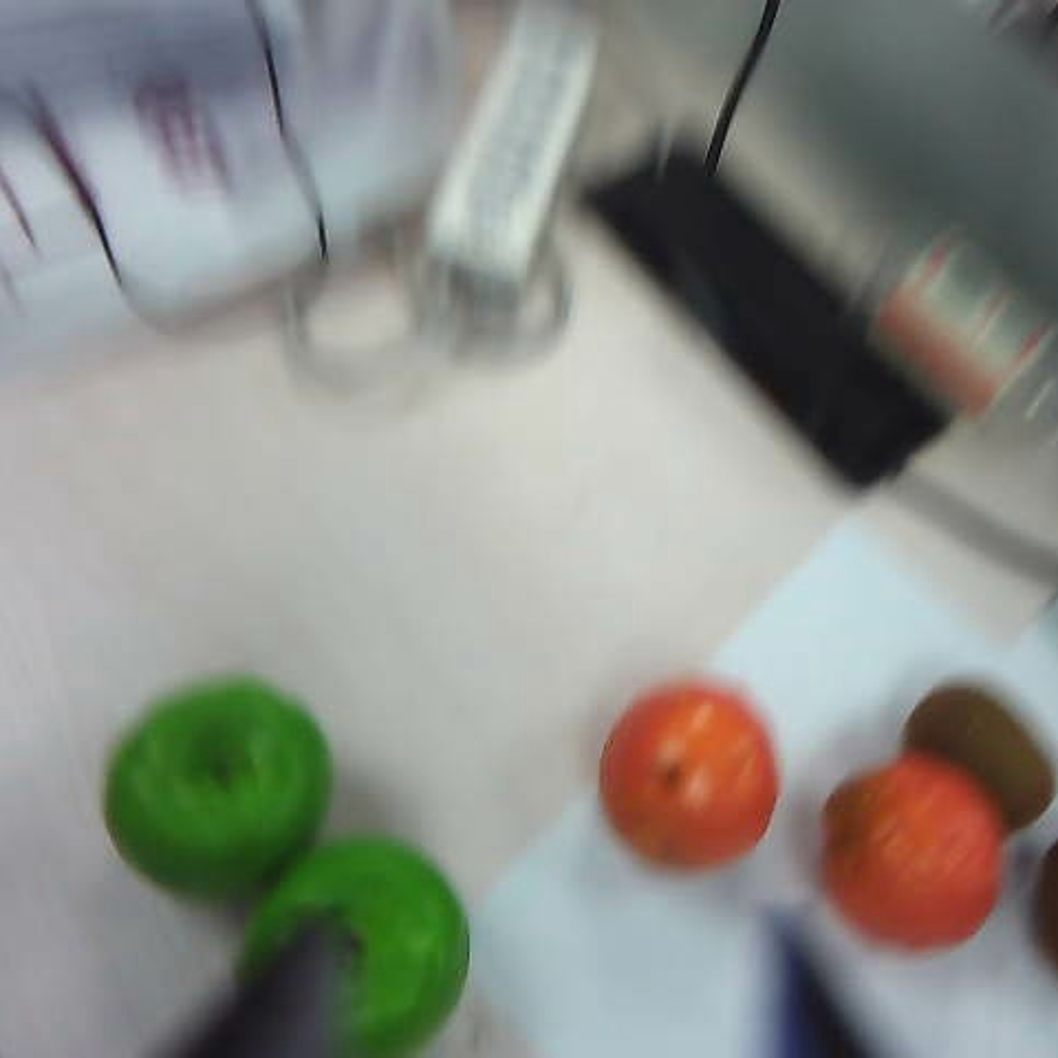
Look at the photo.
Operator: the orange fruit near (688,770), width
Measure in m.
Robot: 0.072 metres
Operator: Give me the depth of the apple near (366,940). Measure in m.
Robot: 0.331 metres
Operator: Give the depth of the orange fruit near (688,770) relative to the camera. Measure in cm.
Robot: 38.6 centimetres
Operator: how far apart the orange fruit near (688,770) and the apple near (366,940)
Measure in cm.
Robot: 12.8 centimetres
